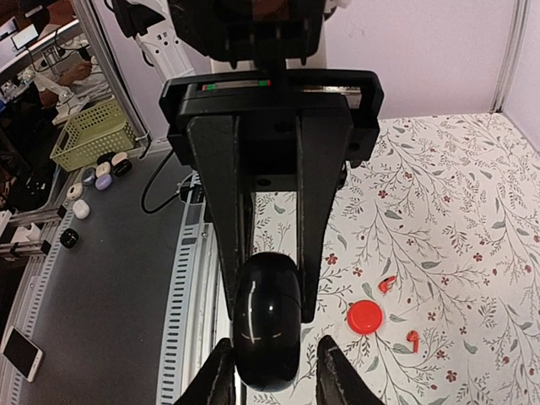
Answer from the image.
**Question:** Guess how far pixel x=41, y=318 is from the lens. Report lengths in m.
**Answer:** 0.43 m

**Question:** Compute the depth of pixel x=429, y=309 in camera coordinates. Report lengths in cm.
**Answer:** 35 cm

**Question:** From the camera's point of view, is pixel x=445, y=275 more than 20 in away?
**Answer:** Nope

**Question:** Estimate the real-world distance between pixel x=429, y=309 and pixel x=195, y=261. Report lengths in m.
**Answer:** 0.38 m

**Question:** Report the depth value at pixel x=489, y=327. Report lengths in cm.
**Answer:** 31 cm

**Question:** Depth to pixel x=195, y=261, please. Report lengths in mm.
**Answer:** 474 mm

